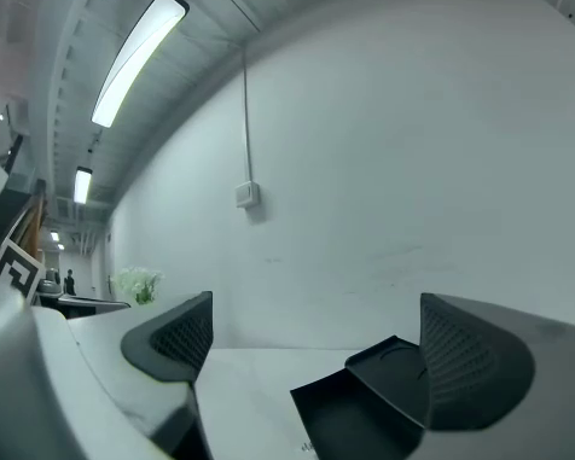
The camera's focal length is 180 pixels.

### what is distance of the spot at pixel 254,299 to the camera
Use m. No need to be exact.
Relative to the camera, the spot at pixel 254,299 sits at a depth of 0.71 meters.

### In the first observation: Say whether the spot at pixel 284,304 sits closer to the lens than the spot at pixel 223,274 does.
Yes.

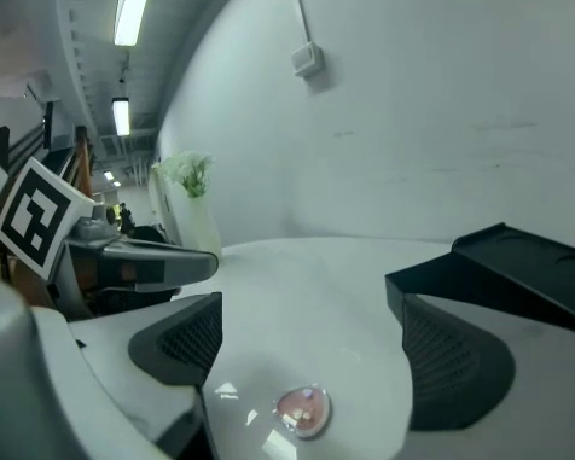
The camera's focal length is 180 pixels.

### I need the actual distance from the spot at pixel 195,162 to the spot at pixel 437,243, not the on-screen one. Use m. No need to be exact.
The straight-line distance between the spot at pixel 195,162 and the spot at pixel 437,243 is 0.68 meters.

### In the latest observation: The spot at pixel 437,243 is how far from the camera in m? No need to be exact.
The spot at pixel 437,243 sits 0.36 meters from the camera.

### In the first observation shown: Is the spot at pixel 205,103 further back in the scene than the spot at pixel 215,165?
Yes.

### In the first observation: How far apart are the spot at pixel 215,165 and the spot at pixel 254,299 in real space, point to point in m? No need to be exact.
The real-world distance between the spot at pixel 215,165 and the spot at pixel 254,299 is approximately 0.70 meters.

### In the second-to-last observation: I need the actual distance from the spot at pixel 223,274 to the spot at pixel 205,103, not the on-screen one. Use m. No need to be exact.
The distance from the spot at pixel 223,274 to the spot at pixel 205,103 is 1.20 meters.

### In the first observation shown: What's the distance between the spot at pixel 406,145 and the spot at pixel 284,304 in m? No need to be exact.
The spot at pixel 284,304 lies at a distance from the spot at pixel 406,145 of about 0.66 meters.

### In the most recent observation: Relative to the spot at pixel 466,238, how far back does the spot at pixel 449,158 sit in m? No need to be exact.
The depth of the spot at pixel 449,158 minus the depth of the spot at pixel 466,238 comes out to 0.09 meters.

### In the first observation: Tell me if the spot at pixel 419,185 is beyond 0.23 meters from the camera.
Yes.

